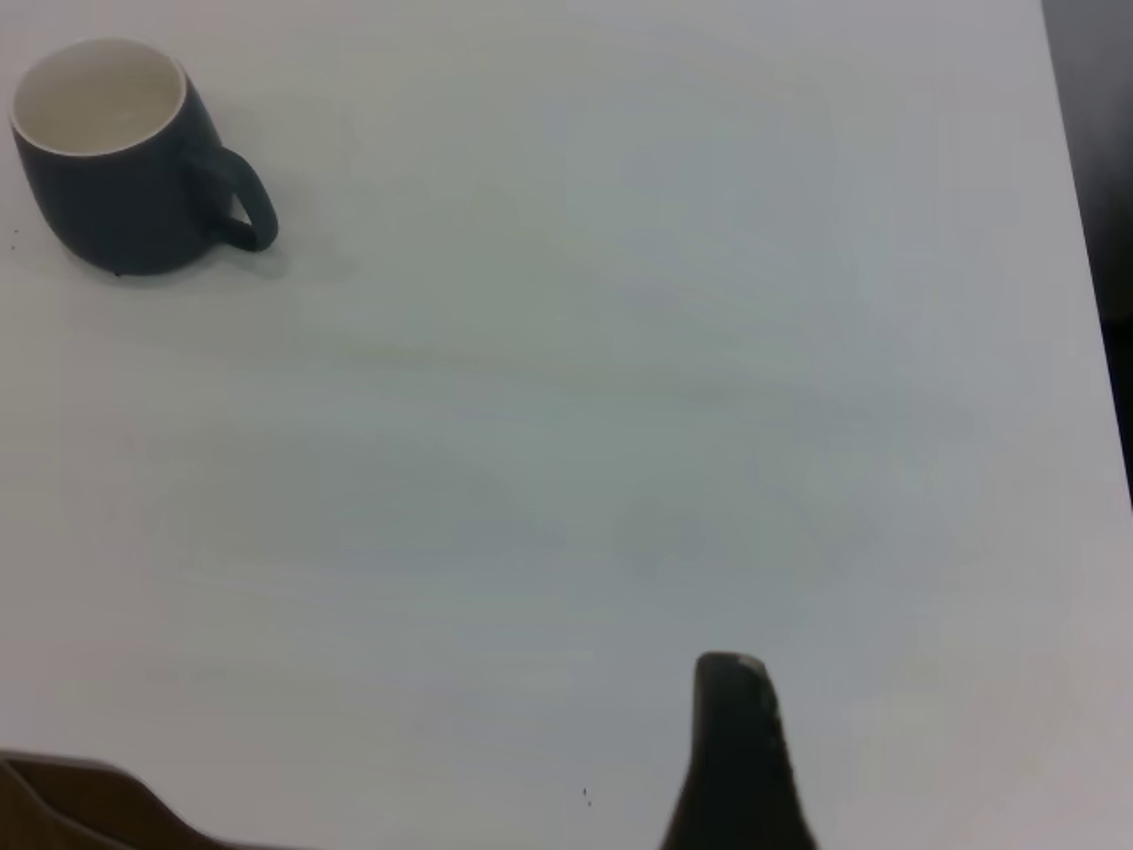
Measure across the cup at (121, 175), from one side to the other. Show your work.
Actual span ≈ 9.7 cm
Edge pixels: (50, 226), (208, 116)
Apparent span = √((208 − 50)² + (226 − 116)²) = 193 px
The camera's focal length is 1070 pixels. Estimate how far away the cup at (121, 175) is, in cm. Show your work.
Depth = focal length × actual span ÷ apparent span = 1070 × 9.7 ÷ 193 = 53.8 cm
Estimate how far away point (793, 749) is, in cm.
46.0
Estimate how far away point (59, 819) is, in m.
0.43
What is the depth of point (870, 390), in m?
0.55
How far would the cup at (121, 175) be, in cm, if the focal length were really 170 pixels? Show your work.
Depth = focal length × actual span ÷ apparent span = 170 × 9.7 ÷ 193 = 8.5 cm
